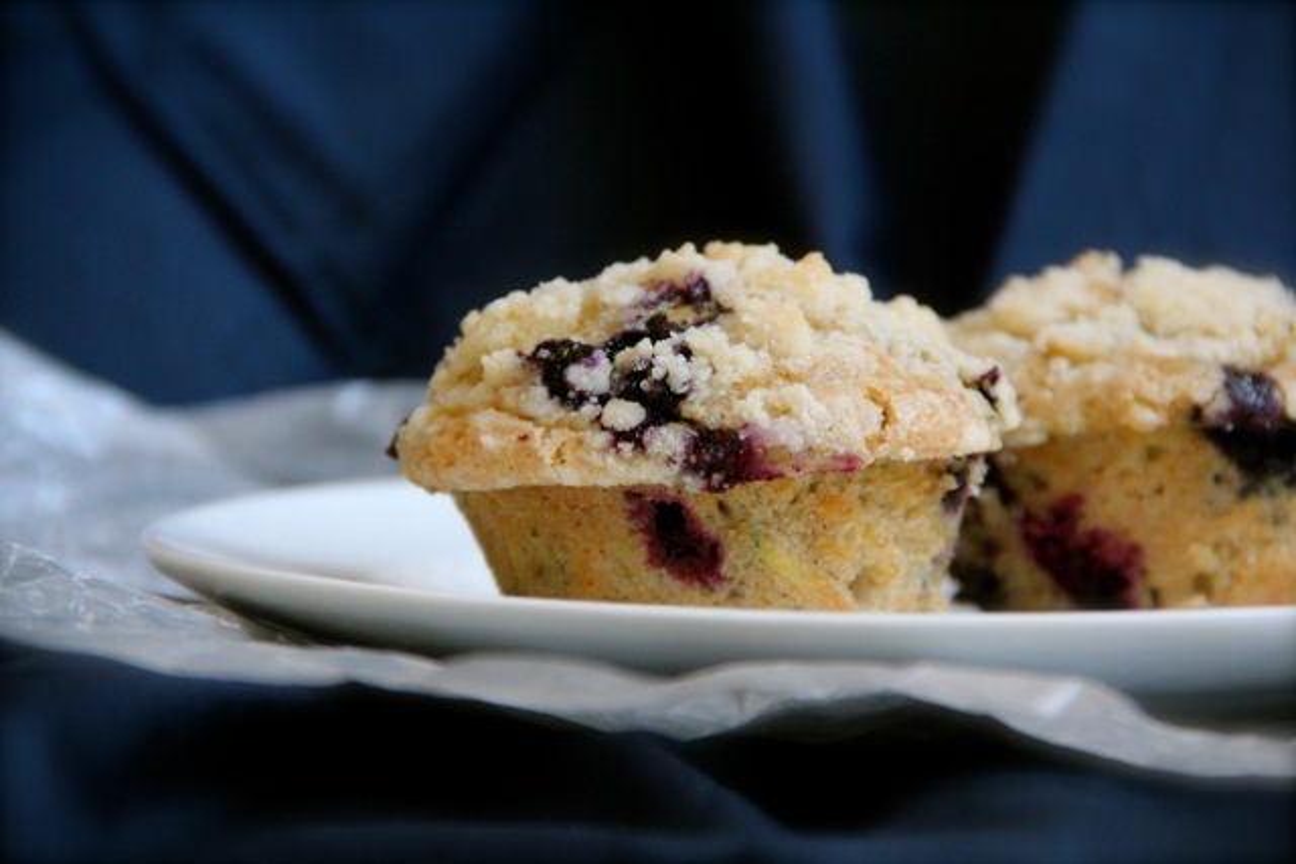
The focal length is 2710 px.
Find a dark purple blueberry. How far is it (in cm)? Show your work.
Position in the image: (1084, 557)
Edge pixels: (1027, 512), (1141, 603)
Span in pixels = √((1141 − 1027)² + (603 − 512)²) = 146 px
Actual span ≈ 2.1 cm
Distance = focal length × actual span ÷ span in pixels = 2710 × 2.1 ÷ 146 = 39.0 cm
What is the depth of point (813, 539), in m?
0.35
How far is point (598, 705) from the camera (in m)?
0.30
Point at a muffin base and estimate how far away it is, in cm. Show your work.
Position in the image: (734, 541)
Edge pixels: (482, 545), (956, 533)
Span in pixels = √((956 − 482)² + (545 − 533)²) = 474 px
Actual span ≈ 6.2 cm
Distance = focal length × actual span ÷ span in pixels = 2710 × 6.2 ÷ 474 = 35.4 cm
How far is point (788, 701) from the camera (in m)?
0.30
